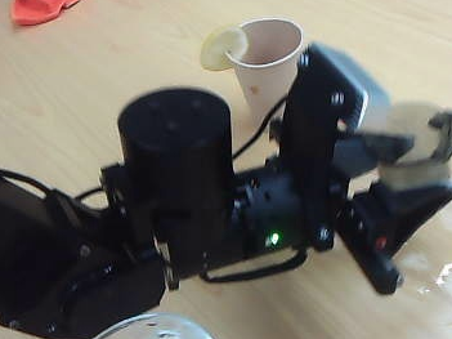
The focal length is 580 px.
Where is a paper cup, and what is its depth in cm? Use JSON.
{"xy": [267, 68], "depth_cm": 51.0}
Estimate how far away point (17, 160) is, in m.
0.616
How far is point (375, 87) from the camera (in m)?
0.334
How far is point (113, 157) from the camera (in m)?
0.595
